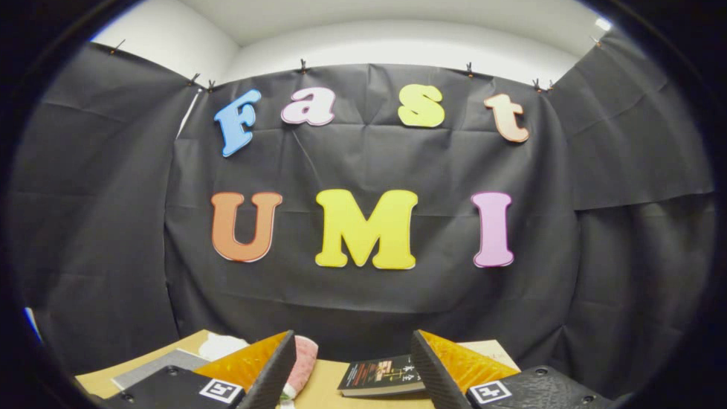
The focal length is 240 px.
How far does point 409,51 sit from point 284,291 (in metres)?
1.357

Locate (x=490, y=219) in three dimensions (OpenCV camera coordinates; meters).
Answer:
(0.459, 0.050, 0.778)

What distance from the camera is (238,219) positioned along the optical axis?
87.8cm

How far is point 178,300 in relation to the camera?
0.794 metres

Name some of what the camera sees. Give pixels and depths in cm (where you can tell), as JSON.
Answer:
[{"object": "grey flat sheet", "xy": [142, 371]}, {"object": "dark book", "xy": [382, 376], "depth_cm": 43.2}]

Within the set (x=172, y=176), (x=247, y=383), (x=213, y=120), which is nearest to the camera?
(x=247, y=383)

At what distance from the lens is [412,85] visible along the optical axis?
2.933 feet

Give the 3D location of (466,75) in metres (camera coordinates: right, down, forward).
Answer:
(0.478, -0.717, 0.897)

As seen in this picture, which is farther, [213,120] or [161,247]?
[213,120]

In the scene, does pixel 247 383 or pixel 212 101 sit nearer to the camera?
pixel 247 383

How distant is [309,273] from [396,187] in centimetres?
46.5

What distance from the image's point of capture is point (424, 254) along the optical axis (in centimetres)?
78.3

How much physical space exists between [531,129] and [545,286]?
2.513ft

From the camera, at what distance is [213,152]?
960mm

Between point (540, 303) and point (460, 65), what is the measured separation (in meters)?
1.255

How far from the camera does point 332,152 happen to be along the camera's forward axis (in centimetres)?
87.5

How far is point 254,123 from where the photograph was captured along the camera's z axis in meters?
0.953

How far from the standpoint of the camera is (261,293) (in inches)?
31.32
